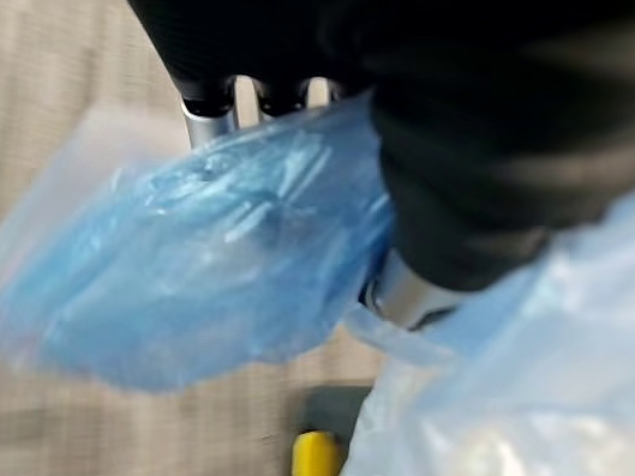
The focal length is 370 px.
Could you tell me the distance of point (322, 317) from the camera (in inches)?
4.56

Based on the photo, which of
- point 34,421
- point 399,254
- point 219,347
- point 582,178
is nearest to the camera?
point 582,178

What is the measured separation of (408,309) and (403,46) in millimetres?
71

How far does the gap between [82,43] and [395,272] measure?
0.681 metres

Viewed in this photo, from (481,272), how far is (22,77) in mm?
670

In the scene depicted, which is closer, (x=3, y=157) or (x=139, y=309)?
(x=139, y=309)

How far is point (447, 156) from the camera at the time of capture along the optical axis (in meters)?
0.057

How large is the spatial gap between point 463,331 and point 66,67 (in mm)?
654

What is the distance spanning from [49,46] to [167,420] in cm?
55.0

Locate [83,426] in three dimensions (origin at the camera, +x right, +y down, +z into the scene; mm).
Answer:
(-290, 235, 488)

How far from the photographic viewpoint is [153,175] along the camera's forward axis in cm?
10.3

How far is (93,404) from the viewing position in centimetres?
49.8

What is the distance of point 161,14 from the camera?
7.3 cm

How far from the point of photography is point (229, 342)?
0.118m

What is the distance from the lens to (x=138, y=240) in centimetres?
10.6

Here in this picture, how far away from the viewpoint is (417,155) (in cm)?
6.2

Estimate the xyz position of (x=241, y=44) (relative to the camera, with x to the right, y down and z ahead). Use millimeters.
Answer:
(-15, -38, 77)

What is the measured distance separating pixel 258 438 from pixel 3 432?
315mm

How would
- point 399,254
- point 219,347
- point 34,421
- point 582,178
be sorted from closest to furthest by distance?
point 582,178 → point 399,254 → point 219,347 → point 34,421

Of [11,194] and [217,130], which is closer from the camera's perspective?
[217,130]

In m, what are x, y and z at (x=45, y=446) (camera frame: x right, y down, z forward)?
(-0.322, 0.248, 0.466)

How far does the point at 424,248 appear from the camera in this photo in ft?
0.256

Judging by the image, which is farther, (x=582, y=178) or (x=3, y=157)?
(x=3, y=157)
